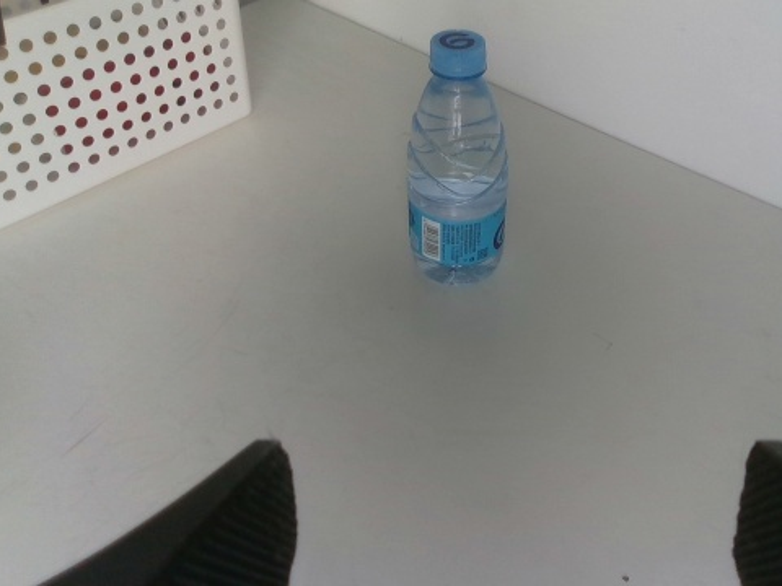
- Compute the lateral displacement of the bottle near (455, 148) from the center of the fingertips.
- Left by 1.0 inches.
- In the approach direction, what's the distance between the fingertips and the bottle near (455, 148)?
- 13.7 inches.
